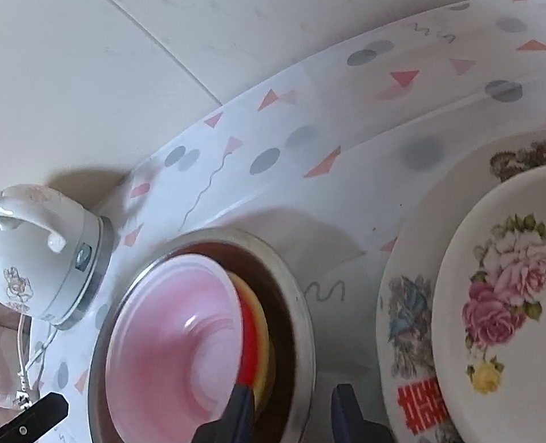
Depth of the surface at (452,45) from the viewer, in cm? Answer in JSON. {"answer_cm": 24.7}
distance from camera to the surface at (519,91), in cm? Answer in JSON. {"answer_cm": 19.1}
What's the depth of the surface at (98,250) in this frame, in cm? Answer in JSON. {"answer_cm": 36.2}
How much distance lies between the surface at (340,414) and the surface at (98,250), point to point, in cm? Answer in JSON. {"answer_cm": 34.7}
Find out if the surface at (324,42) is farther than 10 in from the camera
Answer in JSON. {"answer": true}
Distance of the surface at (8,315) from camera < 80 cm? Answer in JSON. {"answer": true}
